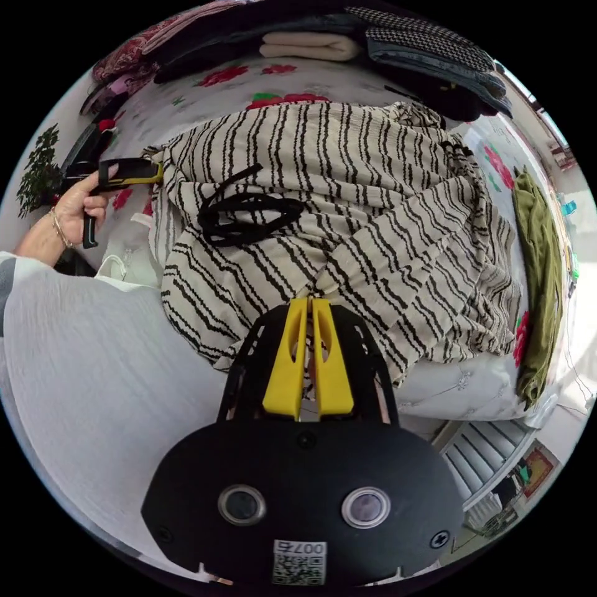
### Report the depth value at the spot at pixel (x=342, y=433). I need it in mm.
45mm

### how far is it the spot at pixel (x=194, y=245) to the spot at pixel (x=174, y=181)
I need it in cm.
12.4cm

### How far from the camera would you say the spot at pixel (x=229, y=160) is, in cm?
17.7cm

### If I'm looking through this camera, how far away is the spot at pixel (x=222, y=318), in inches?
8.0in

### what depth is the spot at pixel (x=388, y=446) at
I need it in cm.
4.0cm

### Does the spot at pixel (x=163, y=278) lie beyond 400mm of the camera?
no

